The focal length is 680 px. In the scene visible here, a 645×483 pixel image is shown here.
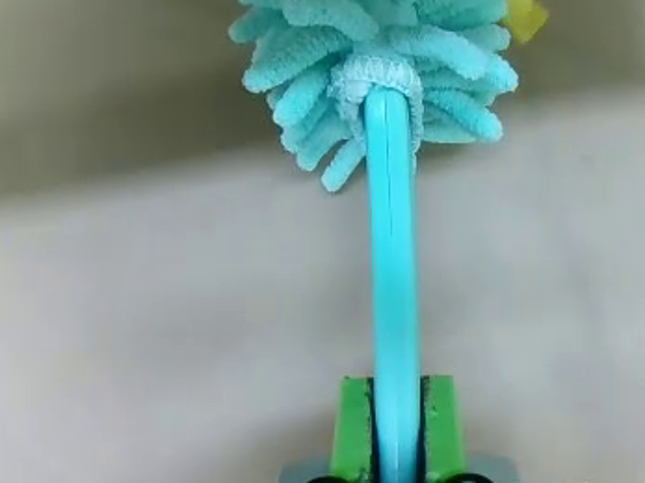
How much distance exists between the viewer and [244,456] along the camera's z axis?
0.219 meters

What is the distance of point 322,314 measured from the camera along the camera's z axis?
0.724ft

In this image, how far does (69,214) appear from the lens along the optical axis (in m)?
0.245

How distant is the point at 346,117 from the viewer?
147 mm

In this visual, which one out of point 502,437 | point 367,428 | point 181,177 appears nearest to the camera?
point 367,428

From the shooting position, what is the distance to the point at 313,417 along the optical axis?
0.217 metres

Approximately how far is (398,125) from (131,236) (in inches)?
5.29

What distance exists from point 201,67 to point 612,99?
147 millimetres

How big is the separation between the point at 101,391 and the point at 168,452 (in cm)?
3.3

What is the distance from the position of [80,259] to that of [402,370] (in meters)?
0.158

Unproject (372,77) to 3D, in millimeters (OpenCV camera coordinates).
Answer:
(10, -34, 138)

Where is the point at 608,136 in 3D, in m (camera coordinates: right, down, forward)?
(0.095, -0.035, 0.211)

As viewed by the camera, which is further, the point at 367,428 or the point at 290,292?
the point at 290,292

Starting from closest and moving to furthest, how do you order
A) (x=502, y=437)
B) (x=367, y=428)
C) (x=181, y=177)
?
(x=367, y=428) → (x=502, y=437) → (x=181, y=177)

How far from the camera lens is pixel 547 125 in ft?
0.707

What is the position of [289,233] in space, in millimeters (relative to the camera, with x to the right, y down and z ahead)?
(-11, -3, 227)

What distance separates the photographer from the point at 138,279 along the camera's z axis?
0.772 ft

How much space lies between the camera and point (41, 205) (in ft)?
0.813

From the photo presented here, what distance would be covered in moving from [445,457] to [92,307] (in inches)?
6.49

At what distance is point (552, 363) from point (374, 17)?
124 millimetres

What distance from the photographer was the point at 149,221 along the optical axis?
238 millimetres

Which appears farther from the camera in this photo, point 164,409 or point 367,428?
point 164,409
